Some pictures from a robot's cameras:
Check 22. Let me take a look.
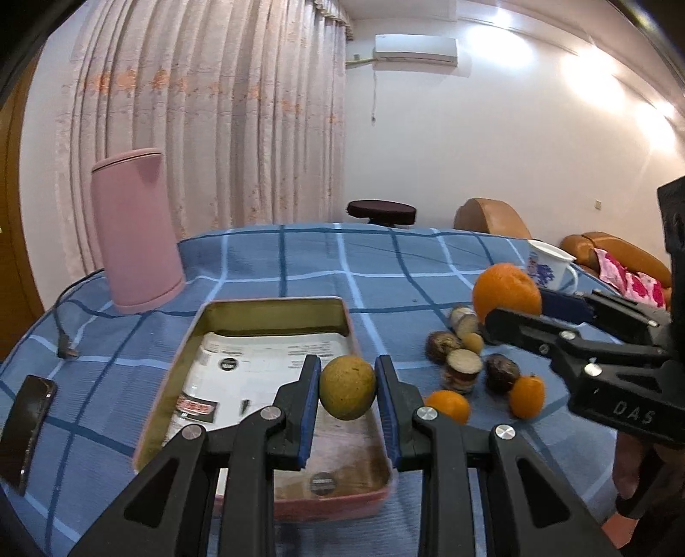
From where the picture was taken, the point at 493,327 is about 12.2 centimetres away.
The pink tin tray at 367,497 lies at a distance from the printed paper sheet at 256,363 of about 17.2 centimetres.
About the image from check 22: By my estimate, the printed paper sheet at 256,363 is 23.9 centimetres from the camera.
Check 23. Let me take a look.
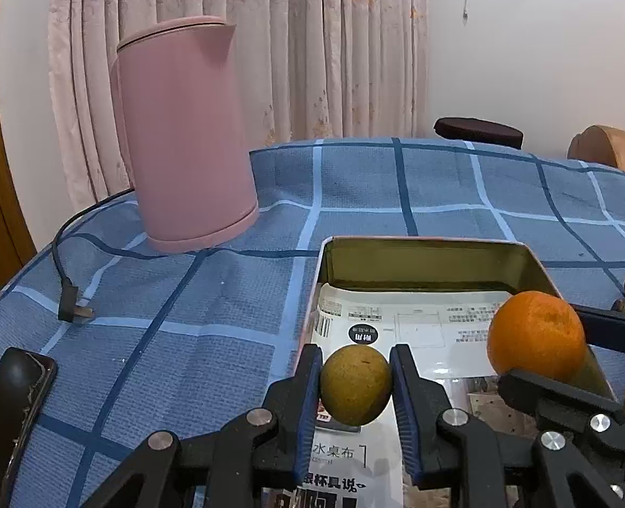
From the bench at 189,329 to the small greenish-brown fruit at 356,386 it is 15.9 centimetres.
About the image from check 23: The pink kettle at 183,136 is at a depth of 27.4 centimetres.
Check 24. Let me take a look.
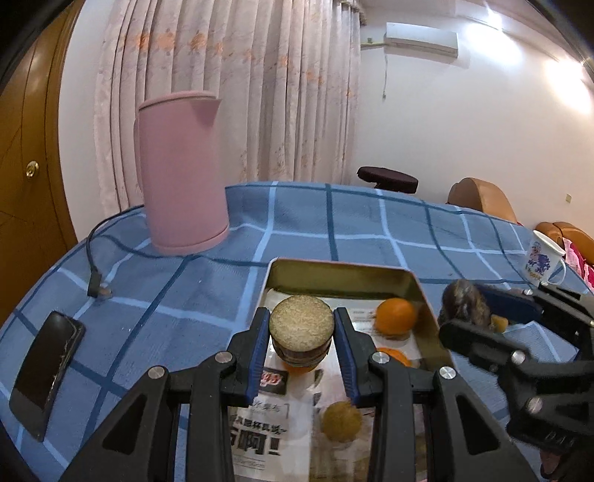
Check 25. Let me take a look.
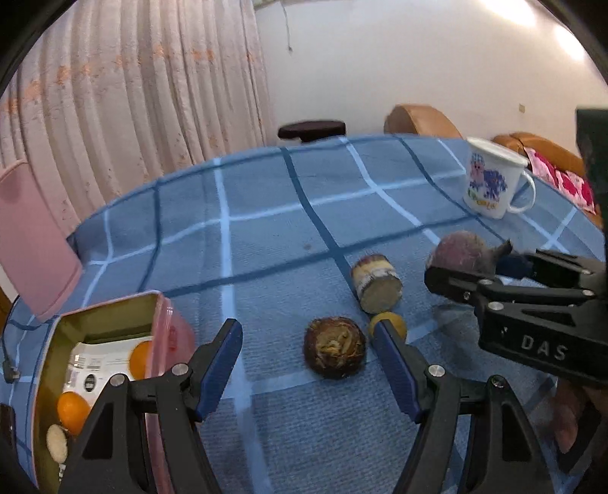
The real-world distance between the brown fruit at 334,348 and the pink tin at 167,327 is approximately 10.4 centimetres.
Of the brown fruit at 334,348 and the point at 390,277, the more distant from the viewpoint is the point at 390,277.
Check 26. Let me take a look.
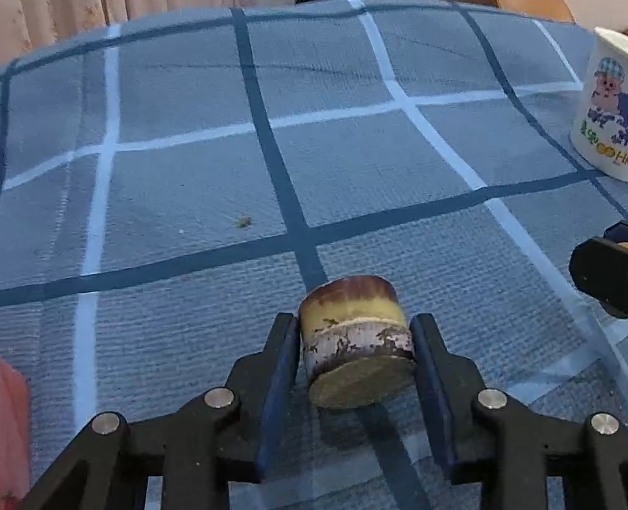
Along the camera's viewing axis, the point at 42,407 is 12.0 centimetres out.
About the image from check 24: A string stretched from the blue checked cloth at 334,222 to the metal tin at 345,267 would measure 18.0 centimetres.
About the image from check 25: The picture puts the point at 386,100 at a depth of 184.7 centimetres.
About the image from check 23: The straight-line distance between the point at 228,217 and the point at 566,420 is 31.8 centimetres.
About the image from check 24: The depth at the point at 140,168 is 24.6 centimetres.
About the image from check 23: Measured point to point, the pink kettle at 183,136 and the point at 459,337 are 28.1 centimetres apart.
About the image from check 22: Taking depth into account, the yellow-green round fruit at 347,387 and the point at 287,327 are 19.2 centimetres apart.
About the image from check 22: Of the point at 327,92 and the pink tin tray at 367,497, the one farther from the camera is the point at 327,92.
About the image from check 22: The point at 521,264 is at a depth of 49.9 centimetres.
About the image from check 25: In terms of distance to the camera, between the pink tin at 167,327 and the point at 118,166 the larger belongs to the point at 118,166.
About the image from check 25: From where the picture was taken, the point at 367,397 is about 12.0 centimetres away.
